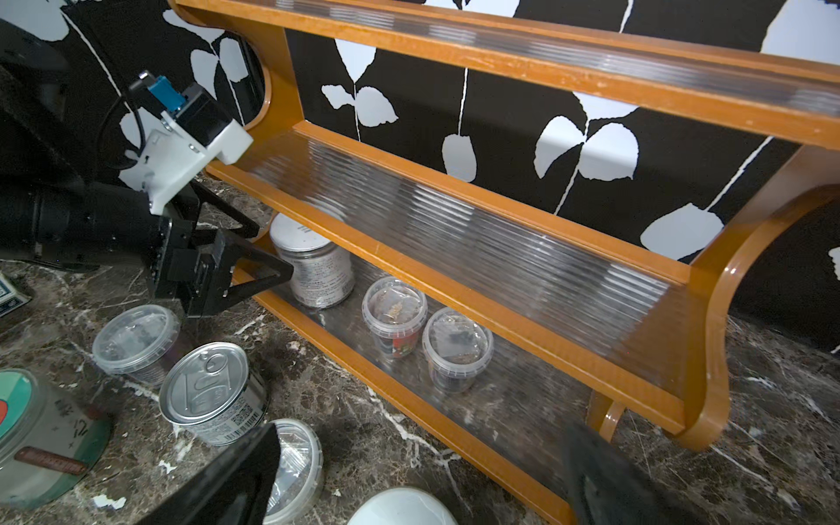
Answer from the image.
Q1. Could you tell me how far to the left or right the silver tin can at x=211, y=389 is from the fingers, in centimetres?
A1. left 19.2 centimetres

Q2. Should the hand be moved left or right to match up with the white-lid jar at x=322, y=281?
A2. left

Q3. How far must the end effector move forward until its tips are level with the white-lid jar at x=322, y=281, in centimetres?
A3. 24.2 centimetres

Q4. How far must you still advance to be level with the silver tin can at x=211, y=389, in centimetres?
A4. 13.3 centimetres

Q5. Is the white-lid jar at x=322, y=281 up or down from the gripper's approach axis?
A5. down

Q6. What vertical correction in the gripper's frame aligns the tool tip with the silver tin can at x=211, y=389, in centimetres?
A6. down 12.6 centimetres

